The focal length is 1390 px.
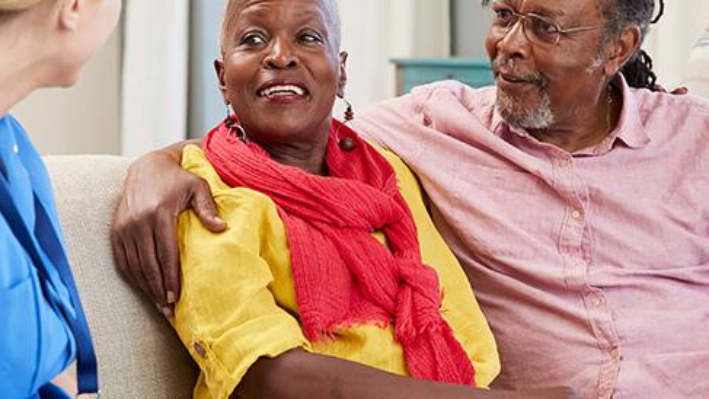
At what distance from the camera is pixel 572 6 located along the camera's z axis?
7.27 ft

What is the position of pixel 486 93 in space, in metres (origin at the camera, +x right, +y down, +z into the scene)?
(0.22, -0.18, 2.33)

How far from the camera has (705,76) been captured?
2478 millimetres

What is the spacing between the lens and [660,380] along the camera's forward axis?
6.87 feet

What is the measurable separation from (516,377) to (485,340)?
0.15 m

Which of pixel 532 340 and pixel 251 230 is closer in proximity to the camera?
pixel 251 230

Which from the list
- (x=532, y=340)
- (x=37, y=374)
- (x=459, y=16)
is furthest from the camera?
(x=459, y=16)

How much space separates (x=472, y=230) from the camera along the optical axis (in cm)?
212

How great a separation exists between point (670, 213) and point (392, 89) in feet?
7.70

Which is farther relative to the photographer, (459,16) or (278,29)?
(459,16)

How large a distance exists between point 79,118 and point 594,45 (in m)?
3.59

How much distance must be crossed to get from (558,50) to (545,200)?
9.6 inches

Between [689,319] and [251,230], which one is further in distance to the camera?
[689,319]

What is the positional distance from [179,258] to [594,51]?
81cm

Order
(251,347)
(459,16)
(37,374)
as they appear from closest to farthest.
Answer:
(37,374) < (251,347) < (459,16)

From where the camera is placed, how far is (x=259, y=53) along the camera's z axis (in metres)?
1.95

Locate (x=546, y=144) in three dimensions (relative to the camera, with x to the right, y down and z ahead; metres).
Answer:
(0.30, -0.09, 2.19)

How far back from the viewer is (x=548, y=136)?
2236mm

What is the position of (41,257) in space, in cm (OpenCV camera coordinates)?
(-30, 5, 133)

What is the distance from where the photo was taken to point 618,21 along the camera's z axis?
88.7 inches

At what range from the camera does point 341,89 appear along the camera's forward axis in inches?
81.1

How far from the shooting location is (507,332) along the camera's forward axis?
212 cm

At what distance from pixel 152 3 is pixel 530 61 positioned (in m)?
3.12
